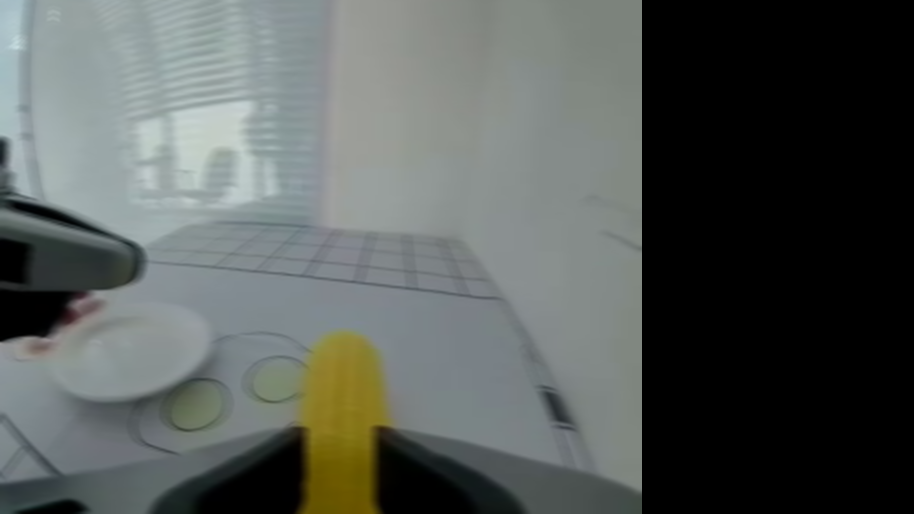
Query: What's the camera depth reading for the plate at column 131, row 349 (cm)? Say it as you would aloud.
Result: twenty centimetres
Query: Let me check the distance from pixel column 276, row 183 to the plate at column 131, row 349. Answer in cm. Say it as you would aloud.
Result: forty-three centimetres
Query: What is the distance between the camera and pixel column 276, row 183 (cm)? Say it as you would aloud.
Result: fifty-five centimetres
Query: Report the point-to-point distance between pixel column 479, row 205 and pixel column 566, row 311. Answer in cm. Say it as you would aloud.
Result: twenty-seven centimetres
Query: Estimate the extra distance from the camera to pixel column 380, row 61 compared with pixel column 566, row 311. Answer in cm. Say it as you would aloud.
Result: twenty-five centimetres
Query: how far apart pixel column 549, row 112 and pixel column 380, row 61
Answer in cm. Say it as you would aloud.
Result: thirty centimetres
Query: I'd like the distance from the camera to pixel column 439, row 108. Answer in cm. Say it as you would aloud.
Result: forty-one centimetres
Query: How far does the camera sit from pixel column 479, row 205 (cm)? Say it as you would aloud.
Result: forty centimetres
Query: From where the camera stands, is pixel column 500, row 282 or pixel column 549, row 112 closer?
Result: pixel column 549, row 112
